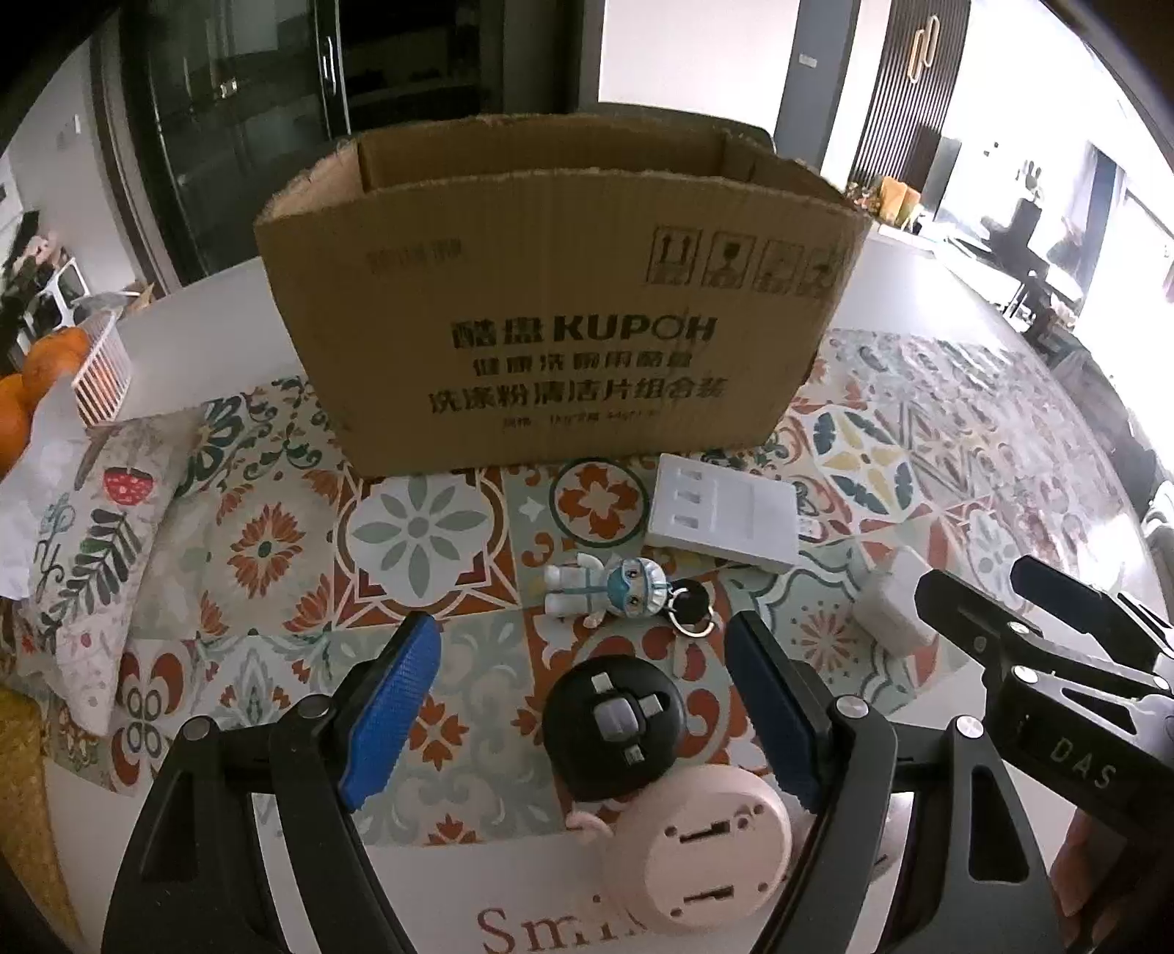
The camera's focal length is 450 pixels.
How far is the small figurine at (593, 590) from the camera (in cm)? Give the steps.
Actual span ~ 5.1 cm
Edge pixels: (546, 587), (668, 597)
Span in the image = sqrt((668 - 546)**2 + (597 - 587)**2) = 122 px
Depth = focal length * actual span / span in the image = 450 * 5.1 / 122 = 18.8 cm
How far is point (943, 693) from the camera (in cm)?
17.1
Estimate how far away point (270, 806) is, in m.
0.13
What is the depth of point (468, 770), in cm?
15.5
